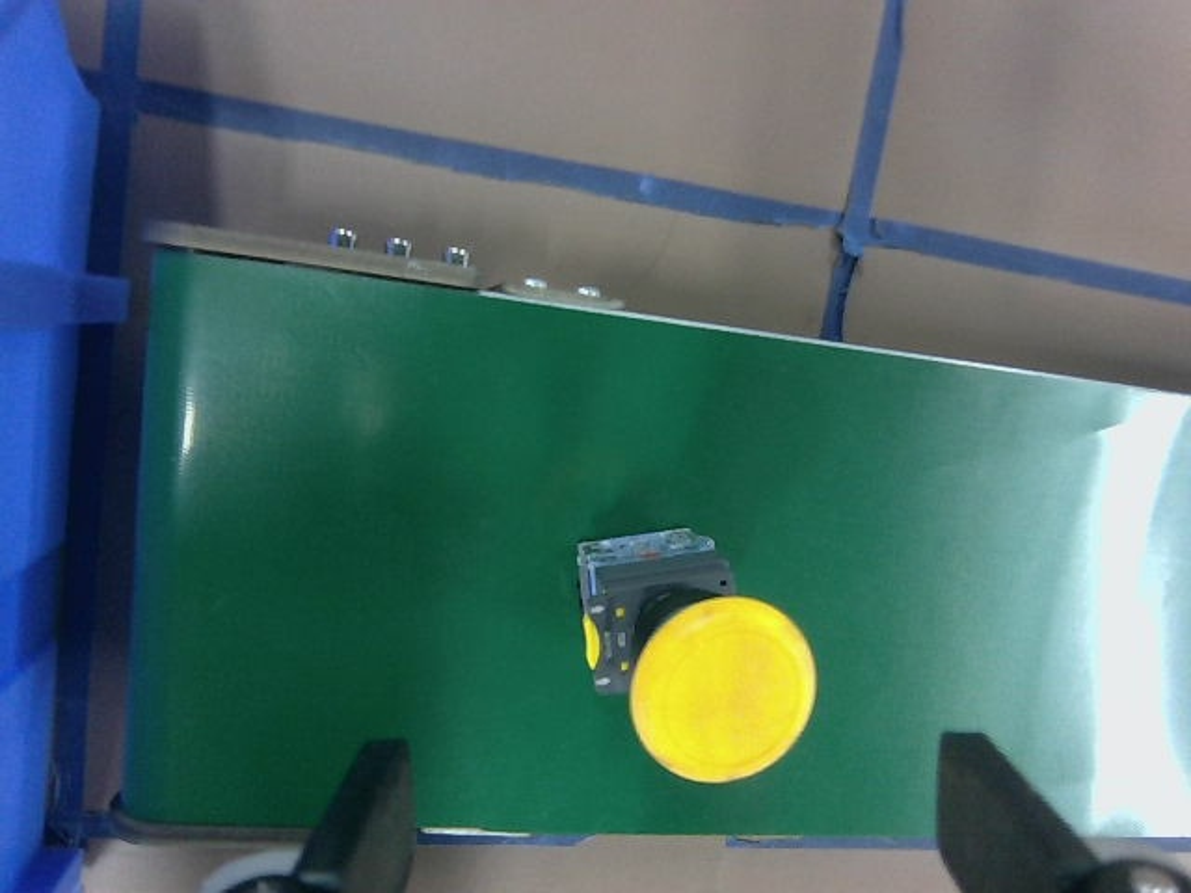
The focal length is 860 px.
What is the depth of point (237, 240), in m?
0.210
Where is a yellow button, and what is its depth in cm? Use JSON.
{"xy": [721, 698], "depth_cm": 19.6}
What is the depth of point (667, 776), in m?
0.251
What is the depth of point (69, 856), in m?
0.278
